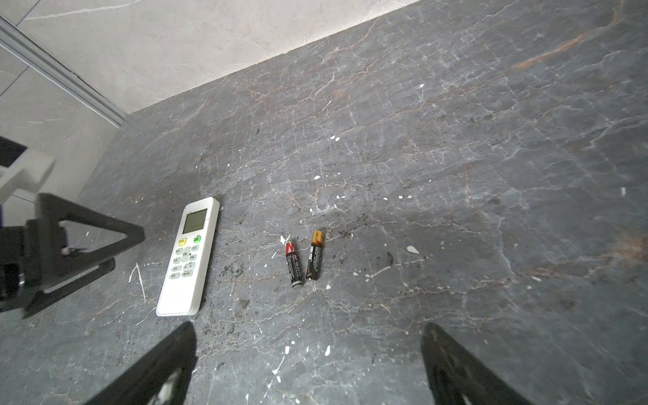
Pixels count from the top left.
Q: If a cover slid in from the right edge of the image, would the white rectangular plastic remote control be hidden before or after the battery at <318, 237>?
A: after
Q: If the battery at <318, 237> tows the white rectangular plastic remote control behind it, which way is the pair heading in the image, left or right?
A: right
